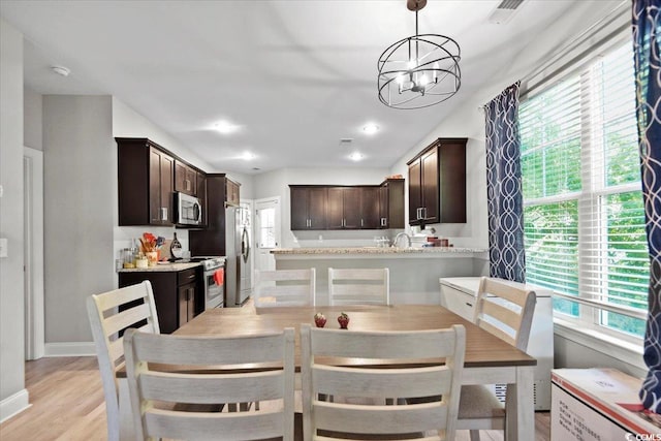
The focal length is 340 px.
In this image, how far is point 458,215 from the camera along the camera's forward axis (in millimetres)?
3680

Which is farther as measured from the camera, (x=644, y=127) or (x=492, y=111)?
(x=492, y=111)

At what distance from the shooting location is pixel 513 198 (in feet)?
8.80

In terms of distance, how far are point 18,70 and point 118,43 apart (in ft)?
2.37

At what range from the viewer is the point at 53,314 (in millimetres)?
3502

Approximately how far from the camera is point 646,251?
178 cm

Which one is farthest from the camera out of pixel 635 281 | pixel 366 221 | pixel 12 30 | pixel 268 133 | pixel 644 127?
pixel 366 221

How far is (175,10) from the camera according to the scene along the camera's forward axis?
217cm

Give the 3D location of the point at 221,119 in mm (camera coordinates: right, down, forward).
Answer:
(-1366, -1269, 4234)

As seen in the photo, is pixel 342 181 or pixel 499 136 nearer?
pixel 499 136

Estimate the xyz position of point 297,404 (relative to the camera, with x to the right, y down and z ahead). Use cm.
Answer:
(-23, 129, 237)

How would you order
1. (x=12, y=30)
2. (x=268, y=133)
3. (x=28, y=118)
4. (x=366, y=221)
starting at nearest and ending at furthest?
(x=12, y=30) < (x=28, y=118) < (x=268, y=133) < (x=366, y=221)

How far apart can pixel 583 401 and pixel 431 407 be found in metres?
1.18

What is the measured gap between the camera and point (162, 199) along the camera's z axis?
159 inches

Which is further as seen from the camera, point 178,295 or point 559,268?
point 178,295

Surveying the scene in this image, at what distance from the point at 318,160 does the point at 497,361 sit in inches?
230

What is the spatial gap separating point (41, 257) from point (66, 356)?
1.05 metres

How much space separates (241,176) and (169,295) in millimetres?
4664

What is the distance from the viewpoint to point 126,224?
3.65 meters

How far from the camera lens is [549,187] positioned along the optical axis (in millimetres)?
2574

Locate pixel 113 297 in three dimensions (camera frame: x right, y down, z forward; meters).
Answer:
(-0.95, 0.34, 1.47)

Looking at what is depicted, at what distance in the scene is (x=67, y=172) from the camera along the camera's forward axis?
11.6 feet

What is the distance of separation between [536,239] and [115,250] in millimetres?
4009
